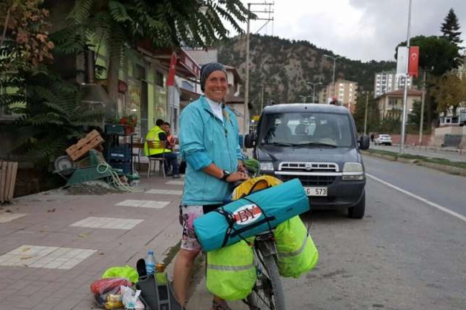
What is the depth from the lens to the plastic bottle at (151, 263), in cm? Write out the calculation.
Opposite edges: (149, 249), (151, 274)
Actual span parallel to the image plane ≈ 20.1 cm
Apparent span = √((151 - 149)² + (274 - 249)²) = 25 px
Focal length ≈ 500 px
Depth = focal length × actual span / apparent span = 500 × 20.1 / 25 = 402.0 cm
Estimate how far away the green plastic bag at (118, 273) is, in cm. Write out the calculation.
Opposite edges: (104, 271), (138, 277)
Actual span parallel to the image plane ≈ 29.5 cm
Apparent span = √((138 - 104)² + (277 - 271)²) = 35 px
Depth = focal length × actual span / apparent span = 500 × 29.5 / 35 = 421.4 cm
